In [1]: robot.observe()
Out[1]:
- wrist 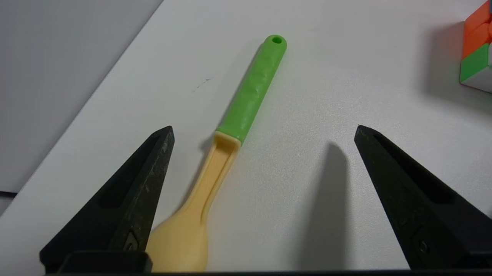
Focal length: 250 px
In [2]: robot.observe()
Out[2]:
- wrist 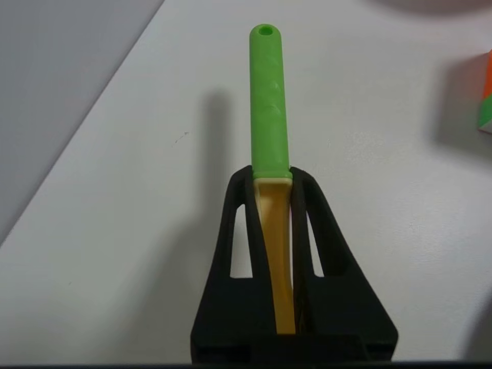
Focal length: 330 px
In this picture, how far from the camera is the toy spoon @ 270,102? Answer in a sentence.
The range from the camera to the toy spoon @ 270,102 is 12.3 centimetres.
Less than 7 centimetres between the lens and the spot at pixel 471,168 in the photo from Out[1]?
No.
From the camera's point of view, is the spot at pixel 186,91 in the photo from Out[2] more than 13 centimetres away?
Yes.
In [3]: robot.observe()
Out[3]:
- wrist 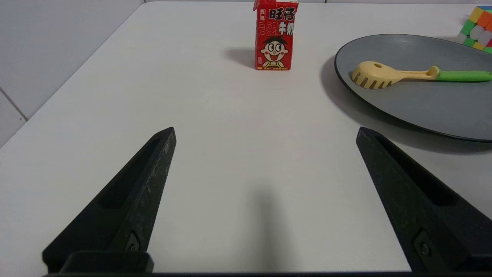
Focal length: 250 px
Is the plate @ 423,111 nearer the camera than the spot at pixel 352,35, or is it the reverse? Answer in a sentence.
Looking at the plate @ 423,111 and the spot at pixel 352,35, the camera sits closer to the plate @ 423,111.
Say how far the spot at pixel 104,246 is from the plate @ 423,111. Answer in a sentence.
From the spot at pixel 104,246 to the plate @ 423,111 it is 31.3 centimetres.
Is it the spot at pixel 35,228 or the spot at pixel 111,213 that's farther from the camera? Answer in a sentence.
Seen from the camera, of the spot at pixel 35,228 and the spot at pixel 111,213 the further one is the spot at pixel 35,228.
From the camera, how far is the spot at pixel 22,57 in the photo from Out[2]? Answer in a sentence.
From where the picture was taken, the spot at pixel 22,57 in the photo from Out[2] is about 19.5 centimetres away.
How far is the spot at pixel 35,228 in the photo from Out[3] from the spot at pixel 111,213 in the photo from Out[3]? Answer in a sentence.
distance from the spot at pixel 35,228 in the photo from Out[3] to the spot at pixel 111,213 in the photo from Out[3] is roughly 17.4 centimetres
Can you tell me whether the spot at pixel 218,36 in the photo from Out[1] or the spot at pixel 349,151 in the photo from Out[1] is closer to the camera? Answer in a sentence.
Of the spot at pixel 218,36 in the photo from Out[1] and the spot at pixel 349,151 in the photo from Out[1], the lower depth value goes to the spot at pixel 349,151 in the photo from Out[1].
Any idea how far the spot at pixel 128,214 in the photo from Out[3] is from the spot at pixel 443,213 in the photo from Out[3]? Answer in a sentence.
A straight line from the spot at pixel 128,214 in the photo from Out[3] to the spot at pixel 443,213 in the photo from Out[3] would be 9.0 centimetres long.
